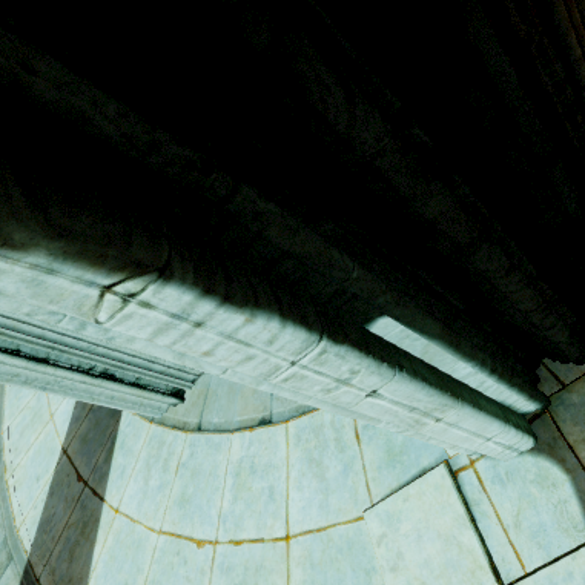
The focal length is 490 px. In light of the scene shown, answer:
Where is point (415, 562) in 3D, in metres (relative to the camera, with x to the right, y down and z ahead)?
(0.87, 1.82, 3.61)

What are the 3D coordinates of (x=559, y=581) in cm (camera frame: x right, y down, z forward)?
(160, 168, 303)

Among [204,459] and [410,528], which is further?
[204,459]

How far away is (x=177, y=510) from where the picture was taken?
18.0ft

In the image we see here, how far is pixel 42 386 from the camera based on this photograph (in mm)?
5303

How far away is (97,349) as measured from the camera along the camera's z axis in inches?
207

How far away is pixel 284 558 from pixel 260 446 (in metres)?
0.96

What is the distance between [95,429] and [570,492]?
580cm

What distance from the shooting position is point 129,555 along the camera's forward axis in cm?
573

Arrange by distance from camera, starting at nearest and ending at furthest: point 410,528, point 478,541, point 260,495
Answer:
point 478,541 → point 410,528 → point 260,495

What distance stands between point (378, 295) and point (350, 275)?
0.19 meters

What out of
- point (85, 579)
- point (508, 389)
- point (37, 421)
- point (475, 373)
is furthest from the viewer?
point (37, 421)

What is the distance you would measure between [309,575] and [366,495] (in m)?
0.75

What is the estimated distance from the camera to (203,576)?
496cm

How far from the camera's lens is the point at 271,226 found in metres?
1.49

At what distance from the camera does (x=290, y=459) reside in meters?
4.74

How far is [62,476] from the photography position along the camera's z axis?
7.16 m

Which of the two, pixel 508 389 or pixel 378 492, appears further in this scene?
pixel 378 492

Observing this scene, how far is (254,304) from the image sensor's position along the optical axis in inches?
60.4

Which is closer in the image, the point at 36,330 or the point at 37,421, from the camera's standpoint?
the point at 36,330

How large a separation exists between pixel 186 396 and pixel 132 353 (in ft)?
3.05

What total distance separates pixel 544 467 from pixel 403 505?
1.06m

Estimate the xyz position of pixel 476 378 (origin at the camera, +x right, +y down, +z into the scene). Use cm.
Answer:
(105, 47, 278)
